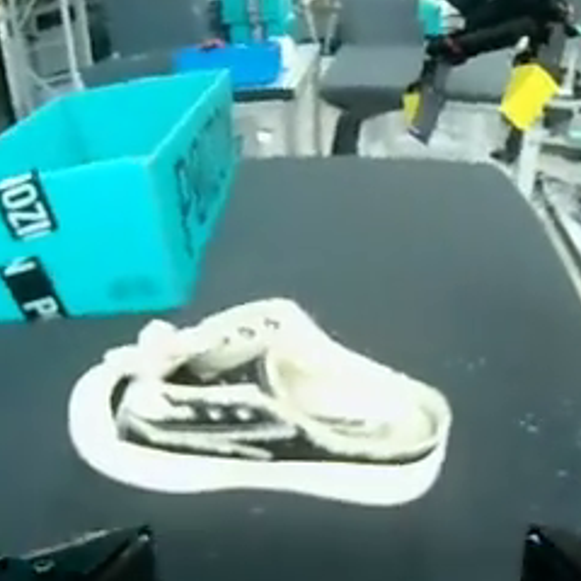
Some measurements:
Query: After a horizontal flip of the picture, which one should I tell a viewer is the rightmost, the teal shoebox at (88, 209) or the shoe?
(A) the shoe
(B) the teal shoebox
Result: B
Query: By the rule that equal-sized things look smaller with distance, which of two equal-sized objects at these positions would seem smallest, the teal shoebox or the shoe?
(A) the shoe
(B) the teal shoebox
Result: B
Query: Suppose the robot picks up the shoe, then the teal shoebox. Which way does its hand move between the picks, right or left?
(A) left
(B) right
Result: A
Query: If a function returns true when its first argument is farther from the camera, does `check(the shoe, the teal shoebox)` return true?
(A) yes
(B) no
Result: B
